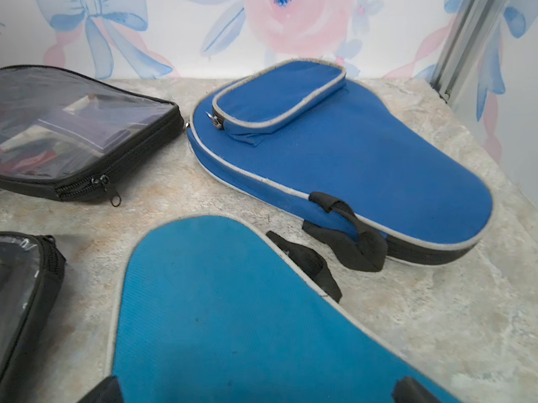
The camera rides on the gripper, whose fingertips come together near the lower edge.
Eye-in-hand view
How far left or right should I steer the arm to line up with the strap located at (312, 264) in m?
right: 0.03 meters
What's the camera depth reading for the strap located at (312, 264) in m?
approximately 0.20 meters
